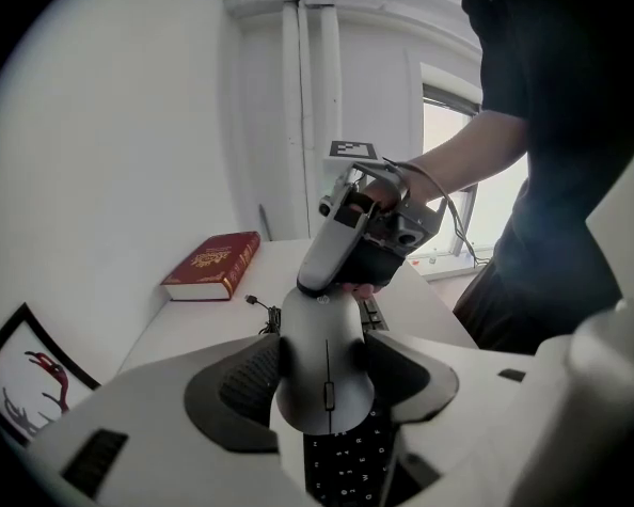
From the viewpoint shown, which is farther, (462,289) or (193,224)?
(462,289)

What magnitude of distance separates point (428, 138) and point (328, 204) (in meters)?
1.301

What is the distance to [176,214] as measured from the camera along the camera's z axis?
34.9 cm

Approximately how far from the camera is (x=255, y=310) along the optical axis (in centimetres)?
28.1

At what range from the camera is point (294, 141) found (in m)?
0.669

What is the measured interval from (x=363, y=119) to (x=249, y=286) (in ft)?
3.495

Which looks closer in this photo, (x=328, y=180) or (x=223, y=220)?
(x=328, y=180)

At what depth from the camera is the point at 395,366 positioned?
7.5cm

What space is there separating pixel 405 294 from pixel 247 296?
0.309 m

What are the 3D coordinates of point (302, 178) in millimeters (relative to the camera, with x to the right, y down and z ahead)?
(-73, -374, 758)

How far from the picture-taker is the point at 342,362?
97mm

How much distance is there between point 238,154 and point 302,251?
66.9 centimetres

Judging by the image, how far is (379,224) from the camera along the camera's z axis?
0.515 ft

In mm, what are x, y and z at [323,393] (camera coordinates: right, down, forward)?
(4, 90, 84)

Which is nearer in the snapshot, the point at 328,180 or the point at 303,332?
the point at 303,332

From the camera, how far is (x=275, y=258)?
1.447 ft

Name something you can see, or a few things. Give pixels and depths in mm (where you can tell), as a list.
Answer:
- mouse [325, 386]: 86 mm
- keyboard [349, 468]

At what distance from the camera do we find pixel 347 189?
0.456 feet
